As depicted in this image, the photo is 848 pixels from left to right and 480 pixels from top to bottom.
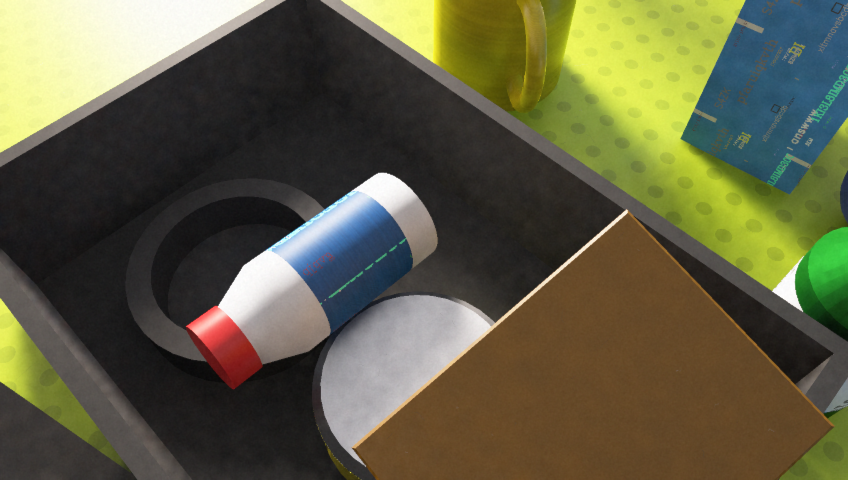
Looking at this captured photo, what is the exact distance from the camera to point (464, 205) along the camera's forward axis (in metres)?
0.36

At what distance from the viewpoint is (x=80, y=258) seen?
339mm

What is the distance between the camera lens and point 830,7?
0.28m

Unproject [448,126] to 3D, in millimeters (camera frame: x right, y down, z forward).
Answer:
(12, -55, 323)

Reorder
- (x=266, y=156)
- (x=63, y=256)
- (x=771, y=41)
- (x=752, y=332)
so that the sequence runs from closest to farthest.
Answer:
(x=752, y=332)
(x=771, y=41)
(x=63, y=256)
(x=266, y=156)

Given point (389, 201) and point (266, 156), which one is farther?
point (266, 156)

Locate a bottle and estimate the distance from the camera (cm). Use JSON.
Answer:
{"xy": [316, 279], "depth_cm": 25.7}

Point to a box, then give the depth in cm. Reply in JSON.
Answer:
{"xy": [603, 385], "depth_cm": 16.5}

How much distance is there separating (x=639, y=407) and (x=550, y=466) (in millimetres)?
26

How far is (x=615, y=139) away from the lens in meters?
0.39

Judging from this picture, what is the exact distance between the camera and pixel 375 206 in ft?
0.90

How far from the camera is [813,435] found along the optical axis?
0.526 feet

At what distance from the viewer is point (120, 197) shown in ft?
1.10

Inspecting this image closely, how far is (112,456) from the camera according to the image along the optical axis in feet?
0.94

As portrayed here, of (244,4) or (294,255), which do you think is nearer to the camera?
(294,255)

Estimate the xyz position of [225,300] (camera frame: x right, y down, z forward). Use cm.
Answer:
(-7.6, 2.3, 25.7)

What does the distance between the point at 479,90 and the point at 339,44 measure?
0.09 meters

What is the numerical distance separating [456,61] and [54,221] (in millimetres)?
222

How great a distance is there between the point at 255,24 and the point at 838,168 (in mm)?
324
